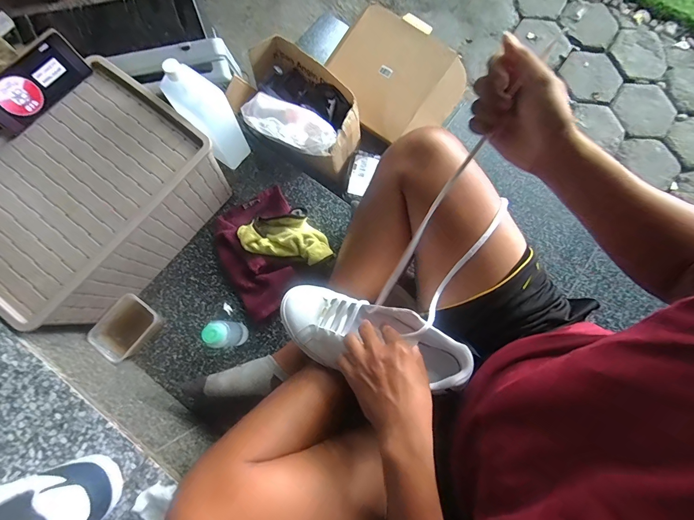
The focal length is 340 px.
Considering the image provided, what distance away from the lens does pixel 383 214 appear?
1.809 feet

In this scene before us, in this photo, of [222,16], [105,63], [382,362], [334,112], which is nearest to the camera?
[382,362]

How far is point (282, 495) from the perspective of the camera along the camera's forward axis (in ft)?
1.272

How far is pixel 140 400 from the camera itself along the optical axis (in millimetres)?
548

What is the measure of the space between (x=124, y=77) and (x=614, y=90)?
55.36 inches

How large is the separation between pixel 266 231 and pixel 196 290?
7.19 inches

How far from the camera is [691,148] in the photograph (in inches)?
43.29

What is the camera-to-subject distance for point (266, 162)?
74.8 centimetres

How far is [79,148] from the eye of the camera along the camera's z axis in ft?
1.827

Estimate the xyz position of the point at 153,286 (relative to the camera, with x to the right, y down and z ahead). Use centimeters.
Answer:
(-38.6, 5.3, 67.8)

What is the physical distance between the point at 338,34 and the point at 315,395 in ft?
3.286

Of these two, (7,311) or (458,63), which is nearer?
(7,311)

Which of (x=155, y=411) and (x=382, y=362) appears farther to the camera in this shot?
(x=155, y=411)

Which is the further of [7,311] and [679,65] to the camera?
[679,65]

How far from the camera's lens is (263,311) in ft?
2.137

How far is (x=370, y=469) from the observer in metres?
0.433

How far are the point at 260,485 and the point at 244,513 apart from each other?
29 millimetres

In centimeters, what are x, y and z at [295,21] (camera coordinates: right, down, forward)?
(-16.7, -77.6, 110.8)

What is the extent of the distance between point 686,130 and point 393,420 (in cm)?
142.8

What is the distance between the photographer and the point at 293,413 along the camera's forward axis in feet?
1.475

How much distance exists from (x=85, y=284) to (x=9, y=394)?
16.7 centimetres

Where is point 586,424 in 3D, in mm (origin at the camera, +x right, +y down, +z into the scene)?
(190, 130, 271)

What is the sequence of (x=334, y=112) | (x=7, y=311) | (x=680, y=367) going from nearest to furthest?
(x=680, y=367), (x=7, y=311), (x=334, y=112)
